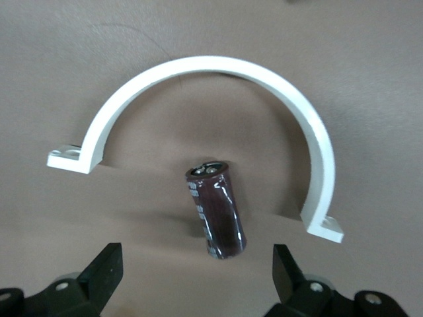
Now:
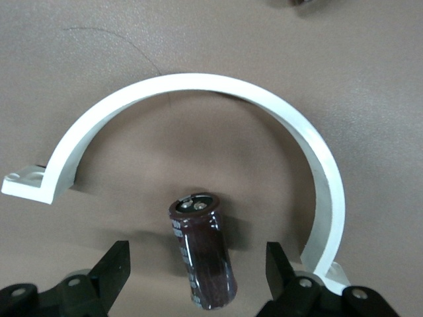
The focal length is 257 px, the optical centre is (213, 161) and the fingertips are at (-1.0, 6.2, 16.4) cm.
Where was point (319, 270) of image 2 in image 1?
[315, 221]
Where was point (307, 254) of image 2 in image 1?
[305, 210]
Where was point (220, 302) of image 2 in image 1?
[232, 252]
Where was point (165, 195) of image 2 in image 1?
[180, 165]
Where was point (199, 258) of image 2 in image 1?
[213, 213]
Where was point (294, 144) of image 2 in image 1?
[289, 114]
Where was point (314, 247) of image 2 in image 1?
[311, 202]
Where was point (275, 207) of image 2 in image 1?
[276, 172]
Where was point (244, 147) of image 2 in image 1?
[247, 120]
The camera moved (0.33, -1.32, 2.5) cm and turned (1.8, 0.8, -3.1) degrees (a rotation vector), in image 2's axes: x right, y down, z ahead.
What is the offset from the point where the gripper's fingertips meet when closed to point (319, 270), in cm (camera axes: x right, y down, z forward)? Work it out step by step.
Match in image 1: (315, 221)
Lens distortion: small
With the camera's turn undone = (315, 221) rotated by (-1.8, -0.8, 3.1) degrees = (308, 235)
Disparity in y = 235 − 270 = -35 px
Pixels from centre = 235 − 161 = 74 px
Depth = (focal length × move down − pixels from centre × move ahead) / disparity = (257 × (-1.32) − 74 × 2.5) / (-35) = (-339.24 − 185) / (-35) = -524.24 / (-35) = 15.0 cm
Right of the camera = (x − centre x) × depth / focal length = (319 − 213) × 15.0 / 257 = 6.2 cm
Down from the camera = (y − centre y) × depth / focal length = (270 − 161) × 15.0 / 257 = 6.4 cm
From the fingertips = (right, down, depth) − fingertips = (6.2, 6.4, 15.0) − (-1.0, 6.2, 16.4) = (7.2, 0.2, -1.4) cm
Would the fingertips close on that exact spot? no
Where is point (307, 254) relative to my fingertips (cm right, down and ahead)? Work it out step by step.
Match in image 1: (305, 210)
Lens distortion: small
With the camera's turn undone = (305, 210) rotated by (-1.8, -0.8, 3.1) degrees = (299, 223)
Disparity in y = 223 − 254 = -31 px
Pixels from centre = 223 − 161 = 62 px
Depth = (focal length × move down − pixels from centre × move ahead) / disparity = (257 × (-1.32) − 62 × 2.5) / (-31) = (-339.24 − 155) / (-31) = -494.24 / (-31) = 15.9 cm
Right of the camera = (x − centre x) × depth / focal length = (307 − 213) × 15.9 / 257 = 5.8 cm
Down from the camera = (y − centre y) × depth / focal length = (254 − 161) × 15.9 / 257 = 5.8 cm
From the fingertips = (right, down, depth) − fingertips = (5.8, 5.8, 15.9) − (-1.0, 6.2, 16.4) = (6.8, -0.4, -0.5) cm
Would the fingertips close on that exact spot? no
